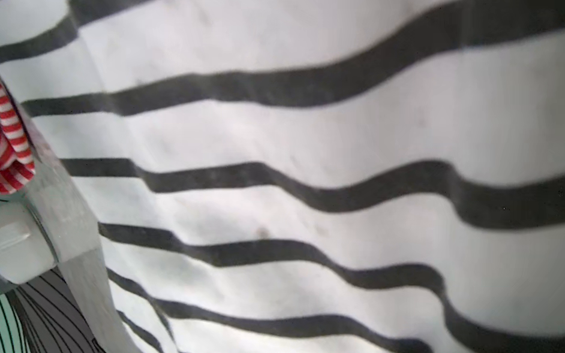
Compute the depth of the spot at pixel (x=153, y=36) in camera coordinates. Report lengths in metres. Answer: 0.080
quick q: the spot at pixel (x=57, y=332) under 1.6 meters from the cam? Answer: Yes
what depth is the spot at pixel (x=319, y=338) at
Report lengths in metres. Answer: 0.110
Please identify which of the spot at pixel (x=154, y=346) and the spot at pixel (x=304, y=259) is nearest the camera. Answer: spot at pixel (x=304, y=259)
